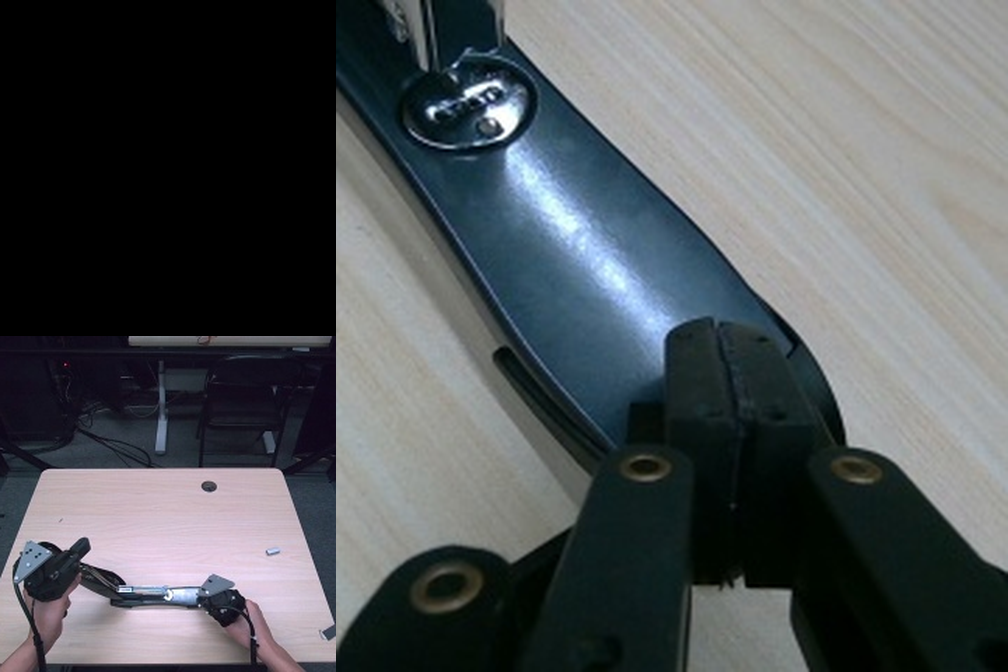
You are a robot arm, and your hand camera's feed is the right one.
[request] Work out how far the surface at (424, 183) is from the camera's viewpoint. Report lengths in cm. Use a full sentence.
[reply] In camera coordinates, the surface at (424, 183) has a depth of 11.7 cm.
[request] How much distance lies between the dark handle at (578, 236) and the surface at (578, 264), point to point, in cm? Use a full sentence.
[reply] A string stretched from the dark handle at (578, 236) to the surface at (578, 264) would measure 0.6 cm.
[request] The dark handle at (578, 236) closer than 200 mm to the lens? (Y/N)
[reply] Y
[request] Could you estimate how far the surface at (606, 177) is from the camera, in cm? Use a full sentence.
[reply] The camera is separated from the surface at (606, 177) by 12.6 cm.
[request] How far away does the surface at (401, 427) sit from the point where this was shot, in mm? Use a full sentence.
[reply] The surface at (401, 427) is at a depth of 113 mm.
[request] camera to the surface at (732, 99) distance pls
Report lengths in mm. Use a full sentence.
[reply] Measured from the camera, the surface at (732, 99) is 166 mm away.
